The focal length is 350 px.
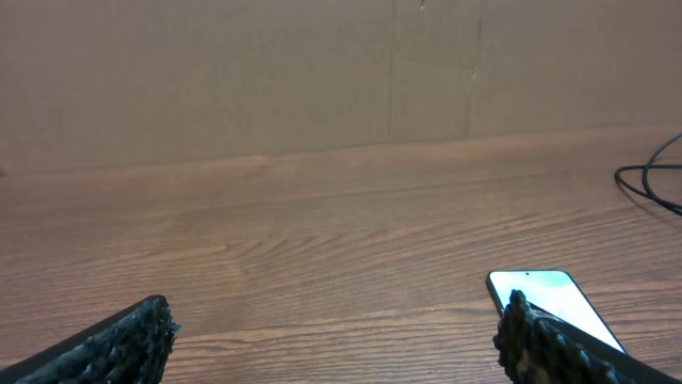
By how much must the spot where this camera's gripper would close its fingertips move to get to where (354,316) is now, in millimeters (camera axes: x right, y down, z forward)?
(12, 74, 207)

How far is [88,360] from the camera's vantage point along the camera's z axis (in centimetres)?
6.6

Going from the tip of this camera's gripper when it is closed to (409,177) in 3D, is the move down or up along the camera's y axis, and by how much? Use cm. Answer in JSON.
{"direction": "up", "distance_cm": 5.7}

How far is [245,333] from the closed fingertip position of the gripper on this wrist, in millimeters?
228

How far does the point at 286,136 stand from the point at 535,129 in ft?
1.528

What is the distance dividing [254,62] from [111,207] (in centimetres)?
29.9

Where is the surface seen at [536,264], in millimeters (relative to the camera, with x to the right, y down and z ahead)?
(197, 72, 348)

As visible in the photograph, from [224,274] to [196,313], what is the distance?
0.050 meters

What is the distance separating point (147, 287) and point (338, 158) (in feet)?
1.123

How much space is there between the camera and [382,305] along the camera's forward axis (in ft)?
1.021

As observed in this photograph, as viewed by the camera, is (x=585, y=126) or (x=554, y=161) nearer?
(x=554, y=161)

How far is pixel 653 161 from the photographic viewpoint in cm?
52.7

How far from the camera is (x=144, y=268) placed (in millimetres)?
367

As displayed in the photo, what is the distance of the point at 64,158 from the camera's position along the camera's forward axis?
0.582 m

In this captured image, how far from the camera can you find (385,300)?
0.316m

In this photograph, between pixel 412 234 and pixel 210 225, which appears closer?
pixel 412 234

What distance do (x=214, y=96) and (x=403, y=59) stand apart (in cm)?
31.4

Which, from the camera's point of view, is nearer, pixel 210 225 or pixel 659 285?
pixel 659 285

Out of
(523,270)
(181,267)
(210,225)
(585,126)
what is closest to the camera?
(523,270)

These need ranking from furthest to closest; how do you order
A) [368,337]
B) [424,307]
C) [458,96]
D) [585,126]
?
[585,126]
[458,96]
[424,307]
[368,337]

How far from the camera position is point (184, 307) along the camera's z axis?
1.042ft

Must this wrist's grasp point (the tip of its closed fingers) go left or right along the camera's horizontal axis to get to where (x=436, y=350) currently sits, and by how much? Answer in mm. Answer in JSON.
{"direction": "right", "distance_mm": 75}

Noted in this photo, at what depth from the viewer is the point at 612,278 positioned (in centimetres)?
32.5

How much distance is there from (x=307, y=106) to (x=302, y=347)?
410mm

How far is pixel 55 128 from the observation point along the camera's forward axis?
1.832 ft

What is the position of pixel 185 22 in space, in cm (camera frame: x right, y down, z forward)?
(-23.1, -25.2, 50.9)

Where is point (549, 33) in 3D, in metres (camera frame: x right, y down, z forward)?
(0.346, -0.266, 0.572)
